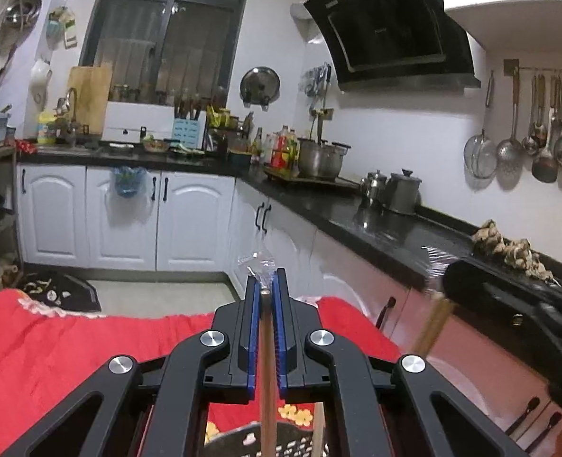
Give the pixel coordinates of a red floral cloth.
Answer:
(24, 361)

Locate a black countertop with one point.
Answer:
[381,223]

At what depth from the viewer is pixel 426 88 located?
1.089 meters

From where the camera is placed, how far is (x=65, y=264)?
1.332 m

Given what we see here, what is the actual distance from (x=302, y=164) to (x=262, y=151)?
2.366ft

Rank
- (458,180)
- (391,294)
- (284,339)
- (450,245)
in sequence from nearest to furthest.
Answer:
(284,339), (391,294), (450,245), (458,180)

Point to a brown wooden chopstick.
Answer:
[268,414]

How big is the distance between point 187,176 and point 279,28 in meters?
1.432

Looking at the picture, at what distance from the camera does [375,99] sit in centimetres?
138.9

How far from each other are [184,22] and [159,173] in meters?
1.304

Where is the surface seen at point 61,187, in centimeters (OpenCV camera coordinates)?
(-112.8, -20.0, 119.0)

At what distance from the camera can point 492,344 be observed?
1.220ft

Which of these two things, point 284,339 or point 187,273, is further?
point 187,273

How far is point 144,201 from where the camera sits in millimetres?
1415

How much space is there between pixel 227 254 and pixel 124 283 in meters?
0.649

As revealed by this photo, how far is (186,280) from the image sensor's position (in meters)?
1.686

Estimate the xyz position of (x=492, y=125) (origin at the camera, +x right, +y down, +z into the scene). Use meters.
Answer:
(0.783, -0.359, 0.810)

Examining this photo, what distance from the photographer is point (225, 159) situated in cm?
185.5

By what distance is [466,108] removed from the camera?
0.914 metres

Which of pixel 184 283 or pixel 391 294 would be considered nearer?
pixel 391 294
